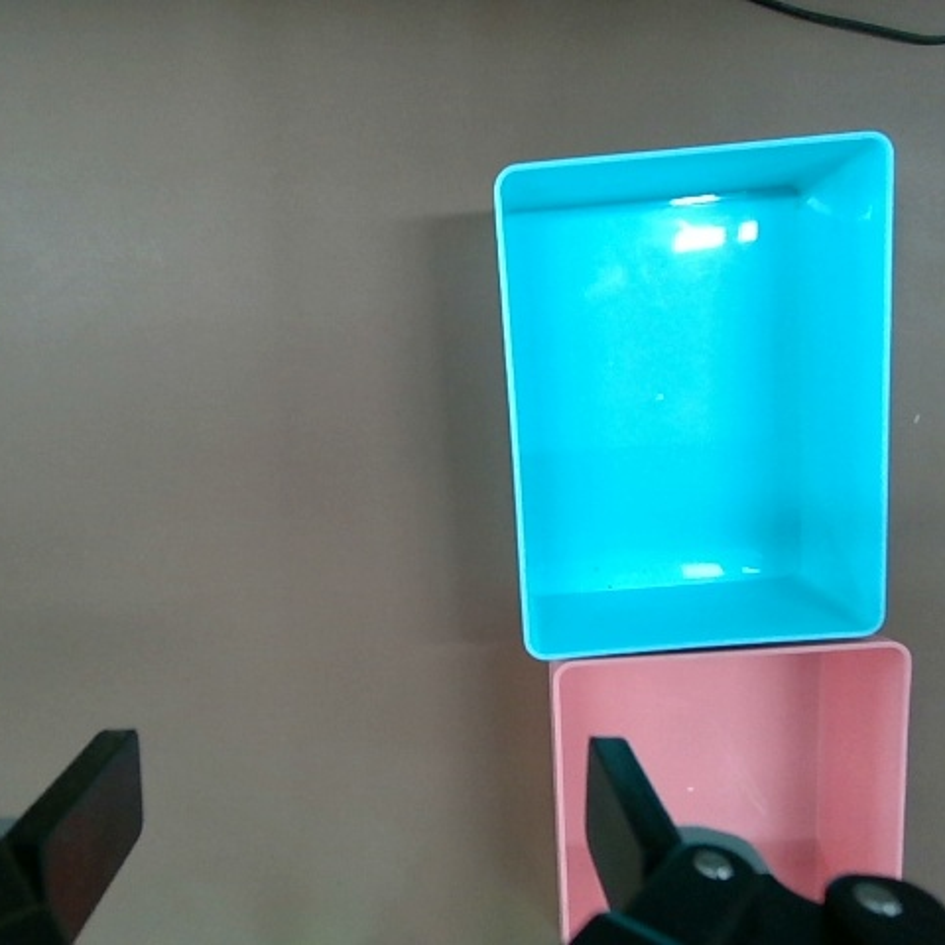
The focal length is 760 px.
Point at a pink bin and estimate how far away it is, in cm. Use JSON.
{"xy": [772, 747], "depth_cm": 62.5}
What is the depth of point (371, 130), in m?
0.556
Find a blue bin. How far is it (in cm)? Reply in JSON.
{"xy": [697, 294], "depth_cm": 56.9}
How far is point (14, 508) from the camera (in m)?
0.611
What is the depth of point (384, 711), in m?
0.631
